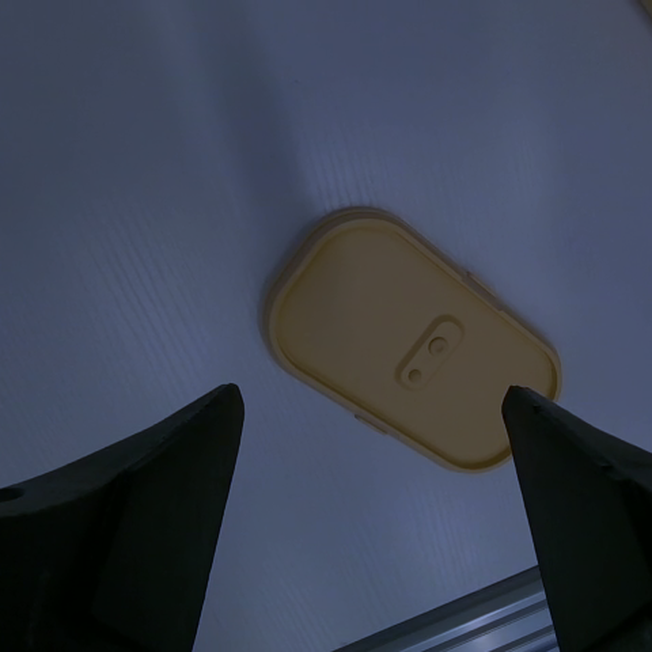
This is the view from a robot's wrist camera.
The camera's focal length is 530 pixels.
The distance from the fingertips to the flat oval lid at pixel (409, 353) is 5.9 in.
